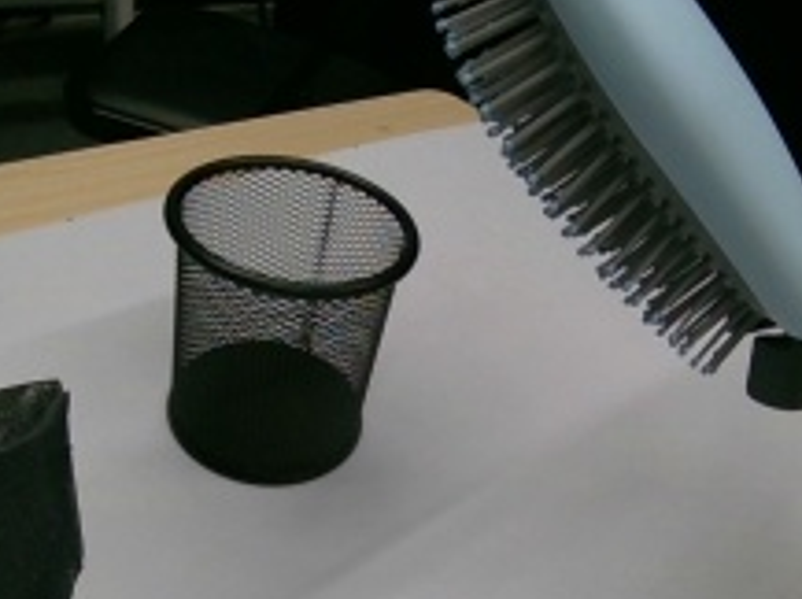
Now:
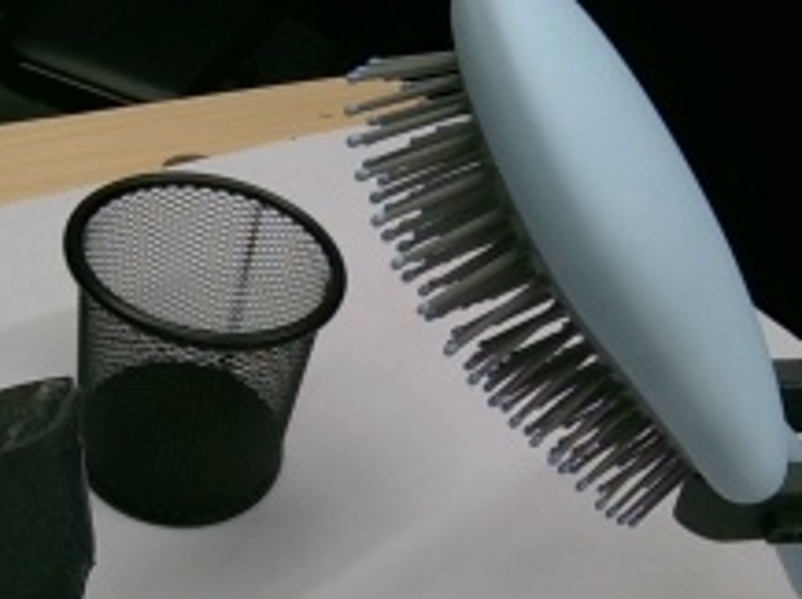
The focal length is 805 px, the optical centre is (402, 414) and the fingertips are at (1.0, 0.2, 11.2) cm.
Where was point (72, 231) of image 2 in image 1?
[170, 203]
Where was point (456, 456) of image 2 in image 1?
[528, 412]
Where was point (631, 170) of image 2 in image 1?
[686, 40]
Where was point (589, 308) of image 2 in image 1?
[662, 154]
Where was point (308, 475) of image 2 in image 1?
[388, 435]
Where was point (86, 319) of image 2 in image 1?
[186, 282]
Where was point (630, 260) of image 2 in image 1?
[689, 112]
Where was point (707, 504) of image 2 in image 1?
[776, 366]
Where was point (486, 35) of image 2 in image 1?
out of view
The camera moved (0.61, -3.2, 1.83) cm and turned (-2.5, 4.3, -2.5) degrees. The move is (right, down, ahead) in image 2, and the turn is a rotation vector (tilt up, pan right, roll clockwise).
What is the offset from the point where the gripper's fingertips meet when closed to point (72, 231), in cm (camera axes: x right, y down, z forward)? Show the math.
In image 1: (170, 203)
Lens distortion: small
Without the rotation = (170, 203) rotated by (2.5, -4.3, 2.5) degrees = (110, 148)
Shift in y = 148 - 231 = -83 px
Pixels from centre = 148 - 414 = -266 px
Depth = (focal length × move down - pixels from centre × move ahead) / shift = (805 × (-3.2) - (-266) × 1.83) / (-83) = (-2576 - (-486.78)) / (-83) = -2089.22 / (-83) = 25.2 cm
Right of the camera = (x - centre x) × depth / focal length = (72 - 402) × 25.2 / 805 = -10.3 cm
Down from the camera = (y - centre y) × depth / focal length = (231 - 414) × 25.2 / 805 = -5.7 cm
Offset = (right, down, depth) - fingertips = (-10.3, -5.7, 25.2) - (1.0, 0.2, 11.2) = (-11.3, -5.9, 14.0) cm
Between the fingers? no
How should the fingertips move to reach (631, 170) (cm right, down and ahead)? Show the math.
In image 1: (686, 40)
Lens distortion: small
Without the rotation = (686, 40) rotated by (2.5, -4.3, 2.5) degrees = (641, 18)
Shift in y = 18 - 170 = -152 px
Pixels from centre = 18 - 414 = -396 px
Depth = (focal length × move down - pixels from centre × move ahead) / shift = (805 × (-3.2) - (-396) × 1.83) / (-152) = (-2576 - (-724.68)) / (-152) = -1851.32 / (-152) = 12.2 cm
Right of the camera = (x - centre x) × depth / focal length = (631 - 402) × 12.2 / 805 = 3.5 cm
Down from the camera = (y - centre y) × depth / focal length = (170 - 414) × 12.2 / 805 = -3.7 cm
Offset = (right, down, depth) - fingertips = (3.5, -3.7, 12.2) - (1.0, 0.2, 11.2) = (2.5, -3.9, 1.0) cm
Between the fingers? no
